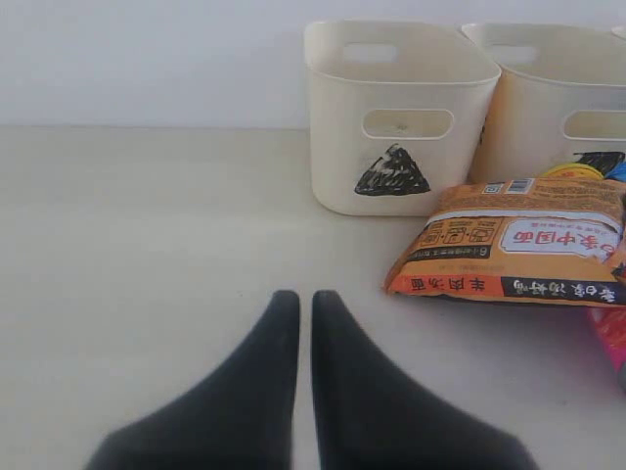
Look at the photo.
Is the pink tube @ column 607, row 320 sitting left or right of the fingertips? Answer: Right.
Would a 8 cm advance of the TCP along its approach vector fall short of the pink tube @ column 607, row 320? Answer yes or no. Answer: Yes.
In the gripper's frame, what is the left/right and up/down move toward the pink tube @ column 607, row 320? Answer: Right 20.2 cm and down 11.4 cm.
